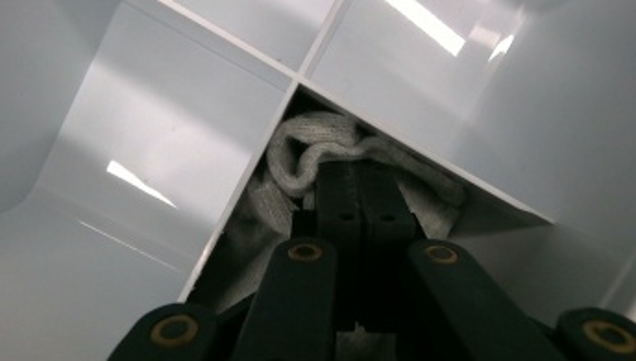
The crumpled white cloth located at x=318, y=145 is at a depth of 9.7 cm.
The point at x=461, y=15 is at a depth of 12.6 cm.
The point at x=300, y=76 is at a depth of 6.7 cm.
The point at x=450, y=65 is at a depth of 12.8 cm.
The point at x=47, y=165 is at a depth of 12.6 cm.
The point at x=522, y=87 is at a depth of 11.6 cm.
The point at x=80, y=54 is at a depth of 11.5 cm.
